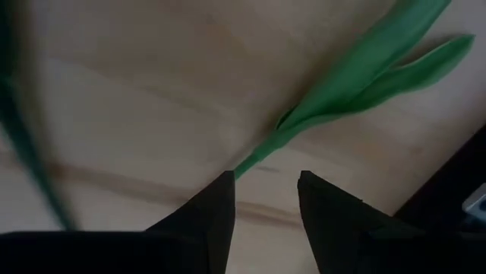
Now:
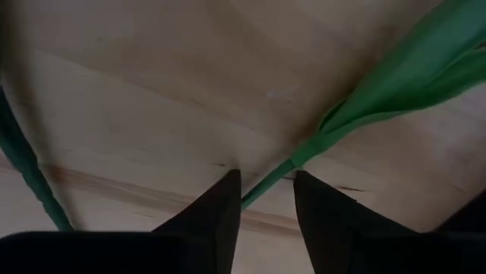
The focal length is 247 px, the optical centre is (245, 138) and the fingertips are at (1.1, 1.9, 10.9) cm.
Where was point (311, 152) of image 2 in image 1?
[270, 148]
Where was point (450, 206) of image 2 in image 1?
[407, 189]
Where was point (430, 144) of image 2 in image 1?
[385, 137]
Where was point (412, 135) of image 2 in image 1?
[368, 130]
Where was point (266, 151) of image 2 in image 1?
[241, 142]
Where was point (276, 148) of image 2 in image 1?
[248, 141]
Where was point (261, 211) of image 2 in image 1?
[251, 202]
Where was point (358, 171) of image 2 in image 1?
[323, 160]
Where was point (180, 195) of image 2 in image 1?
[171, 188]
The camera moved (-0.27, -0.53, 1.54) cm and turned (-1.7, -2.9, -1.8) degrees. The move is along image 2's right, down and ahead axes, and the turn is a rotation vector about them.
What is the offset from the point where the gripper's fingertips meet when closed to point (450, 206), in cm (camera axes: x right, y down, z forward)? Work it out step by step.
In image 1: (407, 189)
Lens distortion: small
Without the rotation = (407, 189) rotated by (1.7, 2.9, 1.8) degrees = (423, 188)
Disparity in x = 423 - 450 = -27 px
Pixels from centre = 423 - 245 = 178 px
Depth = (focal length * move right - pixels from centre * move ahead) / disparity = (247 * (-0.27) - 178 * 1.54) / (-27) = (-66.69 - 274.12) / (-27) = -340.81 / (-27) = 12.6 cm
Right of the camera = (x - centre x) * depth / focal length = (450 - 245) * 12.6 / 247 = 10.5 cm
Down from the camera = (y - centre y) * depth / focal length = (206 - 138) * 12.6 / 247 = 3.5 cm
Offset = (right, down, depth) - fingertips = (10.5, 3.5, 12.6) - (1.1, 1.9, 10.9) = (9.4, 1.6, 1.7) cm
Would closing now pinch that exact spot? no
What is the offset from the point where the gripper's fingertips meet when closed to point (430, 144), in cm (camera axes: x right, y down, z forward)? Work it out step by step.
In image 1: (385, 137)
Lens distortion: small
Without the rotation = (385, 137) rotated by (1.7, 2.9, 1.8) degrees = (402, 134)
Disparity in x = 402 - 430 = -28 px
Pixels from centre = 402 - 245 = 157 px
Depth = (focal length * move right - pixels from centre * move ahead) / disparity = (247 * (-0.27) - 157 * 1.54) / (-28) = (-66.69 - 241.78) / (-28) = -308.47 / (-28) = 11.0 cm
Right of the camera ≈ 8.4 cm
Down from the camera ≈ 0.3 cm
Offset = (right, down, depth) - fingertips = (8.4, 0.3, 11.0) - (1.1, 1.9, 10.9) = (7.3, -1.6, 0.1) cm
Would closing now pinch that exact spot? no
